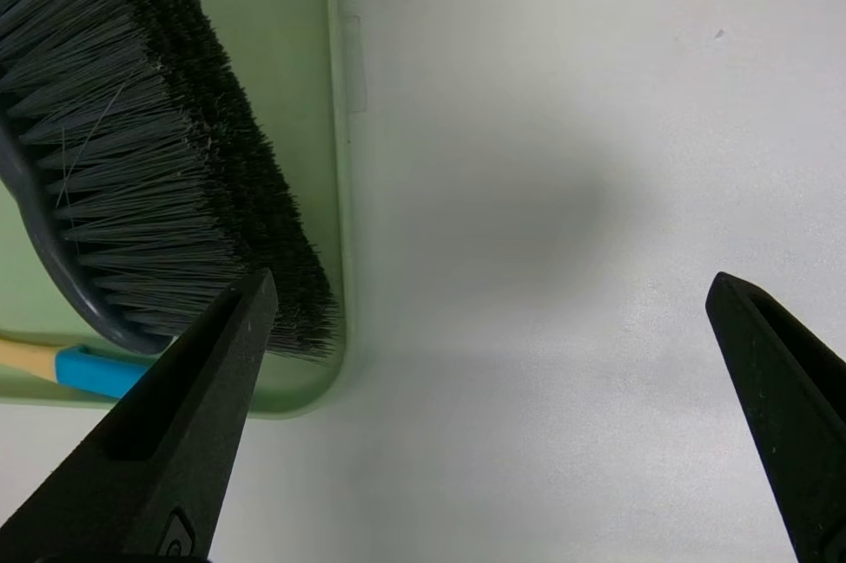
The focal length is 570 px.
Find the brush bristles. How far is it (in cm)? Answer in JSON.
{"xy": [159, 174], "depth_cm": 15.8}
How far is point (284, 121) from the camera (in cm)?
20.1
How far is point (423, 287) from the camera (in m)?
0.21
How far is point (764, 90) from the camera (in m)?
0.18
